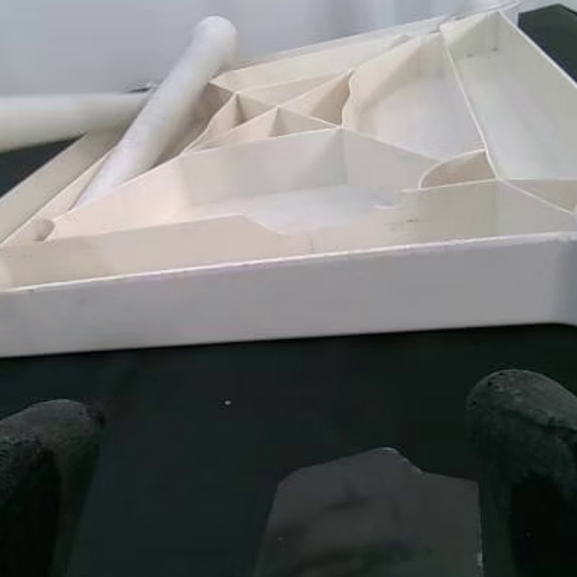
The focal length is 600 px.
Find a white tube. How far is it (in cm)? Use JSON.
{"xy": [164, 124], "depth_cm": 39.4}
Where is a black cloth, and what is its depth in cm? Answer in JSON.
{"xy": [212, 422], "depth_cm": 19.9}
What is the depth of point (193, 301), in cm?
21.4
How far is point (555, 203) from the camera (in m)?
0.20
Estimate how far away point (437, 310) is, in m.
0.19
